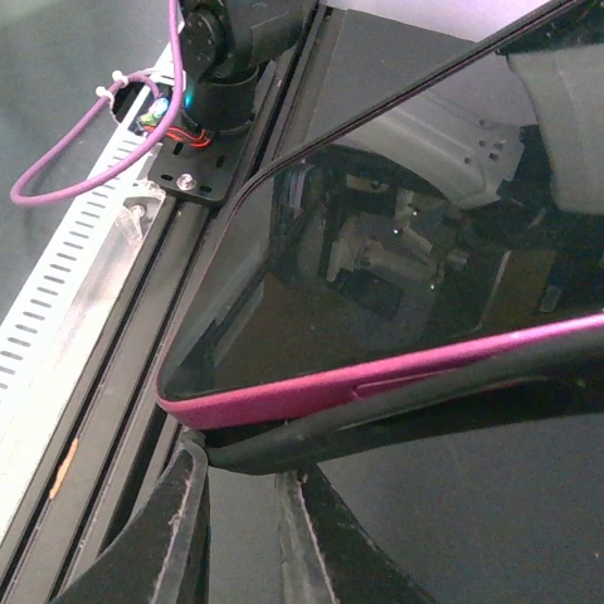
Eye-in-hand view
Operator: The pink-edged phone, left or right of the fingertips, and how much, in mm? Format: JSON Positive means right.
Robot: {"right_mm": 38}
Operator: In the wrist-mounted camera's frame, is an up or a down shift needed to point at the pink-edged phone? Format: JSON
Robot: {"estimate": "up"}
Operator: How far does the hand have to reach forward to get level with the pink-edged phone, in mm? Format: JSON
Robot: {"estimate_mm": 15}
